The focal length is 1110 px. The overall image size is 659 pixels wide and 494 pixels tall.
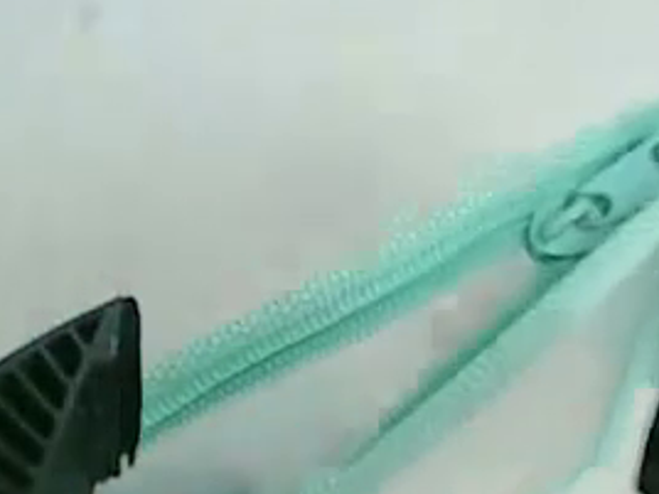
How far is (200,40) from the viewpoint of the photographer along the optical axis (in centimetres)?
44.2

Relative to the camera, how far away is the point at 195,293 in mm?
394

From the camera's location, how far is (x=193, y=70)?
0.437 m

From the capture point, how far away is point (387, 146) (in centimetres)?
40.8

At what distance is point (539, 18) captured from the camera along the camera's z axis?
0.420 metres

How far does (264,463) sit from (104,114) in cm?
15.7

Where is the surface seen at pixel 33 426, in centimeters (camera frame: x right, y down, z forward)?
(-3.0, 1.9, 11.4)

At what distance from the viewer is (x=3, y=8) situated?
469 millimetres

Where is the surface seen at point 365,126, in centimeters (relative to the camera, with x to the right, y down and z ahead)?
(1.3, -4.5, 41.3)

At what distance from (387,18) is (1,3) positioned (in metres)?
0.172

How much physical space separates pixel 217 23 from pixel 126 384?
331mm

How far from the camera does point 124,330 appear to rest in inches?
5.27

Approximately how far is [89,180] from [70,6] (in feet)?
0.294

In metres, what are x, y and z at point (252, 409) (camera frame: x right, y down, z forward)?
(-0.026, 0.054, 0.373)

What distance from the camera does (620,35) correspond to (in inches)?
16.19

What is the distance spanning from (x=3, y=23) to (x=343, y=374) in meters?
0.221

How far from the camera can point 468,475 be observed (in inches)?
13.89
